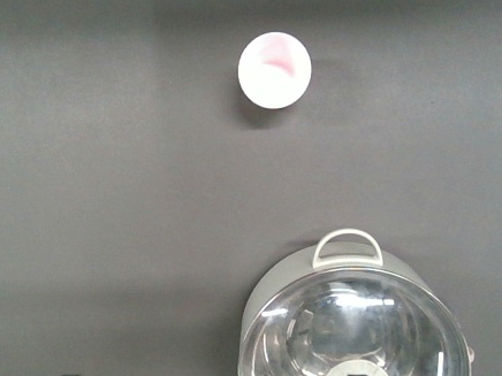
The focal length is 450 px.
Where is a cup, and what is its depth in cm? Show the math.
Pixel: (275, 69)
Opposite edges: (274, 32), (274, 109)
Apparent span = 109 - 32 = 77 px
Physical span ~ 8.1 cm
Depth = focal length * physical span / apparent span = 450 * 8.1 / 77 = 47.3 cm
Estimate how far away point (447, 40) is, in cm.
52.6
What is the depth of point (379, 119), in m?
0.55
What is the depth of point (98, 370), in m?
0.63
